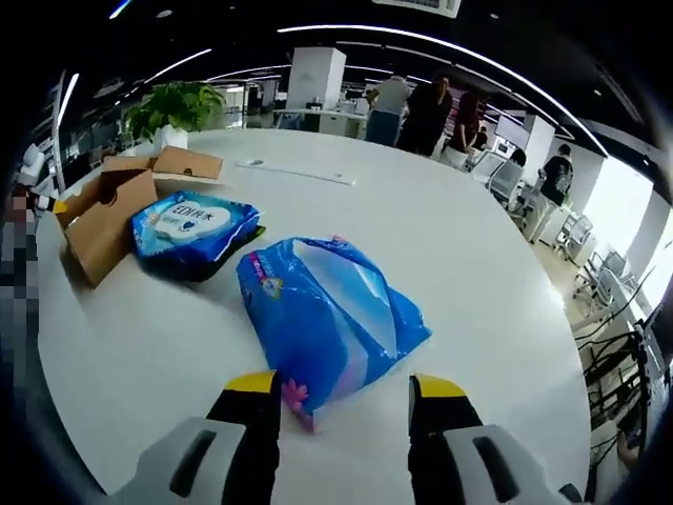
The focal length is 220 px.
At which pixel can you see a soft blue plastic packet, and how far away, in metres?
(325,316), 0.111 metres

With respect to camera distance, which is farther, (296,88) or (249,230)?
(296,88)

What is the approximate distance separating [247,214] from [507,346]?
32.0 centimetres

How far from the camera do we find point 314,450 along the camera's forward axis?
0.108 metres

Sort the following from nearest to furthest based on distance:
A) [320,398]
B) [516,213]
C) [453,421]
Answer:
[453,421] < [320,398] < [516,213]

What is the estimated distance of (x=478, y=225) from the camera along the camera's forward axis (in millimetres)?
398

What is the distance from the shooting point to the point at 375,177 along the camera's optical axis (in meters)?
0.481

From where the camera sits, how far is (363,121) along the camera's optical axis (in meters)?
2.802

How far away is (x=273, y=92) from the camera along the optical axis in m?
4.120

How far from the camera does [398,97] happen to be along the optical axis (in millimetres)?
1979

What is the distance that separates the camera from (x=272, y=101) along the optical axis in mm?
4306

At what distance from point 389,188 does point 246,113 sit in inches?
247.29

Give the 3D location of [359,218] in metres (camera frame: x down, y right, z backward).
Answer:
(-0.078, 0.022, -0.322)

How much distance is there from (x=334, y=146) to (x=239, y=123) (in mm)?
5697

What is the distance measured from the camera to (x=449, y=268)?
10.51 inches

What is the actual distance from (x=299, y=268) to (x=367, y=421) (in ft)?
0.372

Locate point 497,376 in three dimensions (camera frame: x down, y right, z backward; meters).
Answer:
(0.101, 0.148, -0.160)

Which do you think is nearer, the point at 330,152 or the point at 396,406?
the point at 396,406
